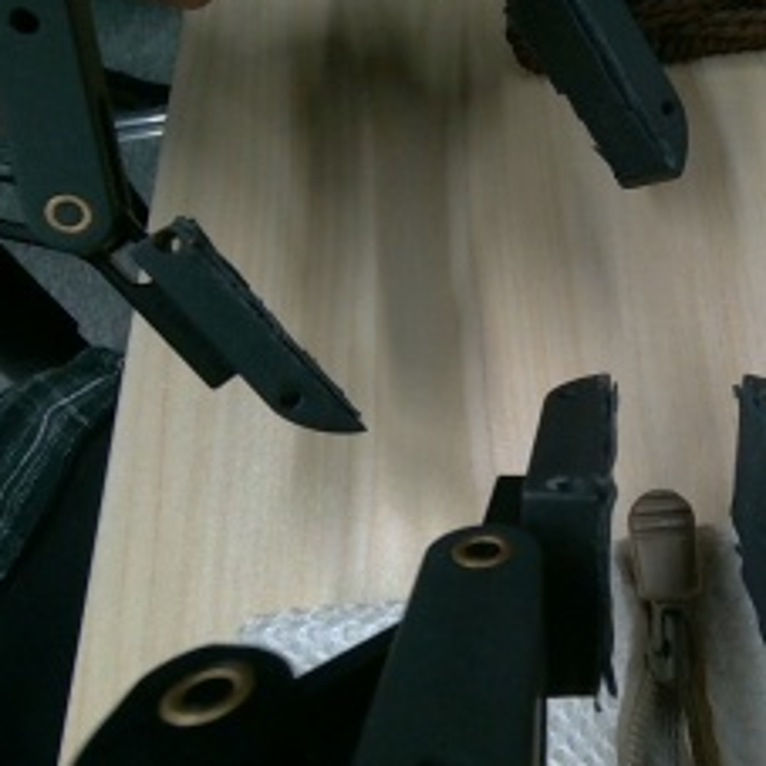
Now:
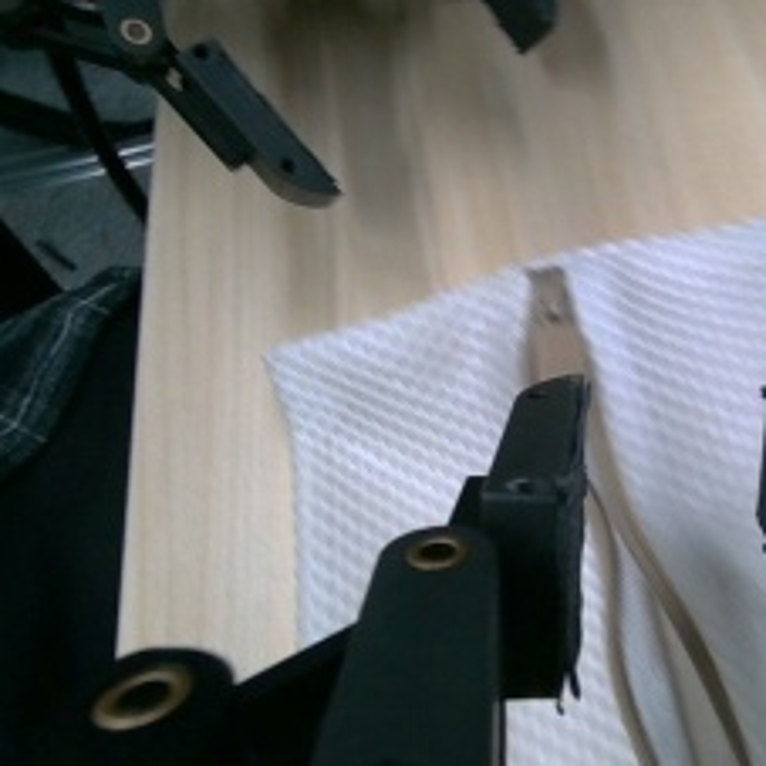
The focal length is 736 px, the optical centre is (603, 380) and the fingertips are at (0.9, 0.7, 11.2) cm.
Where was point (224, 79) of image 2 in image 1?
[200, 280]
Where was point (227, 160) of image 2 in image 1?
[207, 378]
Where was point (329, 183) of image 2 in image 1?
[349, 418]
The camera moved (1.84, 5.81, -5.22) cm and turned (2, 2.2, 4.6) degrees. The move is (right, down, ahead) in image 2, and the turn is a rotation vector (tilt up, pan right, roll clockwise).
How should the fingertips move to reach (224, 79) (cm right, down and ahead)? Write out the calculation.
Match in image 1: (200, 280)
Lens distortion: small
Corrected for the turn = (200, 280) rotated by (-2, -2.2, -4.6) degrees = (158, 338)
Parallax in y = 338 - 79 = 259 px
Pixels from centre = 338 - 380 = -42 px
Depth = (focal length × move down - pixels from centre × move ahead) / parallax = (736 × 5.81 - (-42) × (-5.22)) / 259 = (4276.16 - 219.24) / 259 = 4056.92 / 259 = 15.7 cm
Right of the camera = (x - centre x) × depth / focal length = (224 - 603) × 15.7 / 736 = -8.1 cm
Down from the camera = (y - centre y) × depth / focal length = (79 - 380) × 15.7 / 736 = -6.4 cm
From the fingertips = (right, down, depth) - fingertips = (-8.1, -6.4, 15.7) - (0.9, 0.7, 11.2) = (-9.0, -7.1, 4.5) cm
Between the fingers? no
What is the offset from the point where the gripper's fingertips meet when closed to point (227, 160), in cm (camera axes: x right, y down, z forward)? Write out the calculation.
Match in image 1: (207, 378)
Lens distortion: small
Corrected for the turn = (207, 378) rotated by (-2, -2.2, -4.6) degrees = (171, 438)
Parallax in y = 438 - 160 = 278 px
Pixels from centre = 438 - 380 = 58 px
Depth = (focal length × move down - pixels from centre × move ahead) / parallax = (736 × 5.81 - 58 × (-5.22)) / 278 = (4276.16 - (-302.76)) / 278 = 4578.92 / 278 = 16.5 cm
Right of the camera = (x - centre x) × depth / focal length = (227 - 603) × 16.5 / 736 = -8.4 cm
Down from the camera = (y - centre y) × depth / focal length = (160 - 380) × 16.5 / 736 = -4.9 cm
From the fingertips = (right, down, depth) - fingertips = (-8.4, -4.9, 16.5) - (0.9, 0.7, 11.2) = (-9.3, -5.6, 5.3) cm
Between the fingers? no
